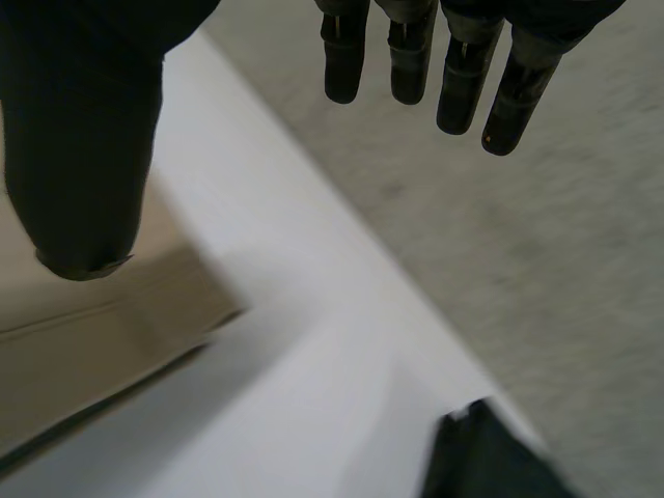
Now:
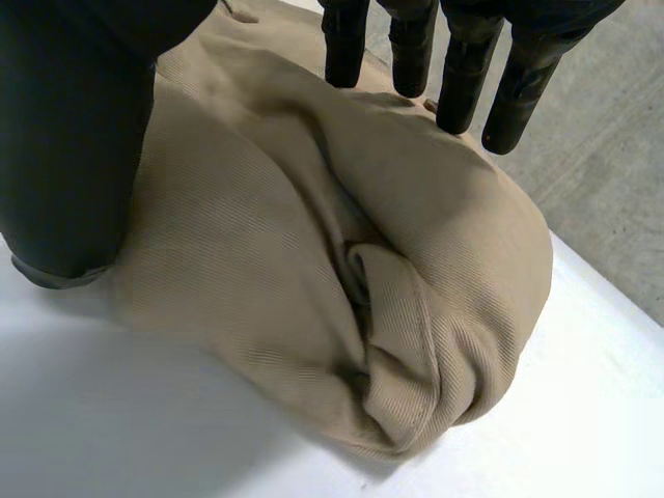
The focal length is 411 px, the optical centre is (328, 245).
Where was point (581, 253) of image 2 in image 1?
[318, 166]
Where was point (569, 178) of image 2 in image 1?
[311, 91]
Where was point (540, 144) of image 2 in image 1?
[288, 52]
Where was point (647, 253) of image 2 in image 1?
[365, 168]
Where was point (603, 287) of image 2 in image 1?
[315, 198]
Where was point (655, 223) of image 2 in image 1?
[372, 140]
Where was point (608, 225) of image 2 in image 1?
[339, 140]
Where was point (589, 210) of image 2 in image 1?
[326, 124]
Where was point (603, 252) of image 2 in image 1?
[334, 165]
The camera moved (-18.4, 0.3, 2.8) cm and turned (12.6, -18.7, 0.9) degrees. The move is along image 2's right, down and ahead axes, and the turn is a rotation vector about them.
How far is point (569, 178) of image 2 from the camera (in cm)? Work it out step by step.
In image 1: (311, 91)
Lens distortion: small
Corrected for the turn = (311, 91) rotated by (-12.6, 18.7, -0.9) degrees = (444, 184)
Parallax in x = 444 - 569 = -125 px
Pixels from centre = 444 - 328 = 116 px
Depth = (focal length * move right - pixels from centre * move ahead) / parallax = (411 * (-18.4) - 116 * 2.8) / (-125) = (-7562.4 - 324.8) / (-125) = -7887.2 / (-125) = 63.1 cm
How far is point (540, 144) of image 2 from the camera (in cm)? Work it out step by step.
In image 1: (288, 52)
Lens distortion: small
Corrected for the turn = (288, 52) rotated by (-12.6, 18.7, -0.9) degrees = (420, 151)
Parallax in x = 420 - 540 = -120 px
Pixels from centre = 420 - 328 = 92 px
Depth = (focal length * move right - pixels from centre * move ahead) / parallax = (411 * (-18.4) - 92 * 2.8) / (-120) = (-7562.4 - 257.6) / (-120) = -7820 / (-120) = 65.2 cm
